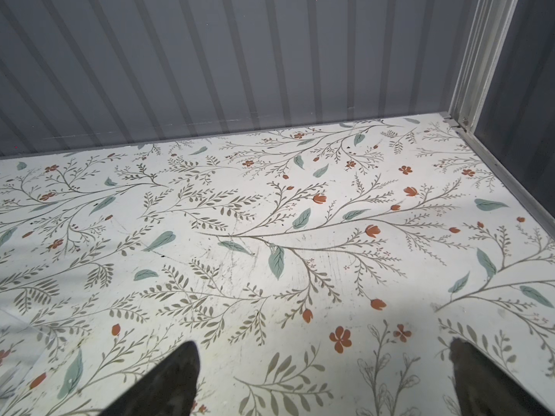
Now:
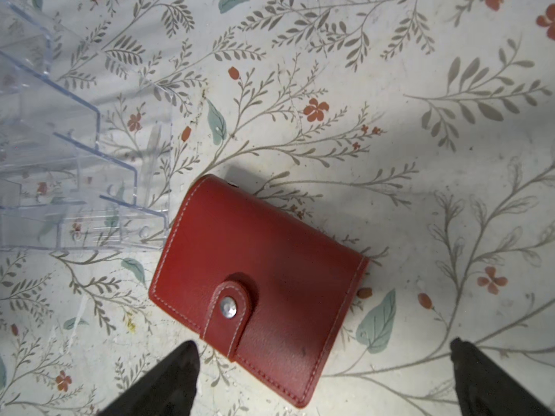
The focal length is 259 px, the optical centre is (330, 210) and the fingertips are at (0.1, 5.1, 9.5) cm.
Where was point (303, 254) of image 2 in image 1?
out of view
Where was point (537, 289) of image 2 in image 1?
out of view
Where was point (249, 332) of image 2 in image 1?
out of view
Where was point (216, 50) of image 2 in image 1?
[113, 307]
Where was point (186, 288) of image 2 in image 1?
out of view
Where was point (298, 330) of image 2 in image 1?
out of view
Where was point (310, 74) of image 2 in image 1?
[173, 343]
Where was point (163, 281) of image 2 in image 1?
out of view
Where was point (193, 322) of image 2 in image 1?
out of view
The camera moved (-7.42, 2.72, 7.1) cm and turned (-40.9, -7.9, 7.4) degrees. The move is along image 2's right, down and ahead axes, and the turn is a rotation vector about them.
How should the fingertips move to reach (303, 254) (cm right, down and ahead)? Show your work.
Same point in image 1: out of view, so can't triangulate
Depth by eye: about 12.3 cm
Right of the camera: about -1.2 cm
Down from the camera: about 1.9 cm
Offset = (right, down, depth) - fingertips = (-1.2, 1.9, 12.3) - (0.1, 5.1, 9.5) = (-1.3, -3.2, 2.8) cm
Between the fingers? no
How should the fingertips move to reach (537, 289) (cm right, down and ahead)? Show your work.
Same point in image 1: out of view, so can't triangulate
Depth by eye: about 12.2 cm
Right of the camera: about 9.8 cm
Down from the camera: about 3.5 cm
Offset = (right, down, depth) - fingertips = (9.8, 3.5, 12.2) - (0.1, 5.1, 9.5) = (9.7, -1.6, 2.7) cm
Between the fingers? no
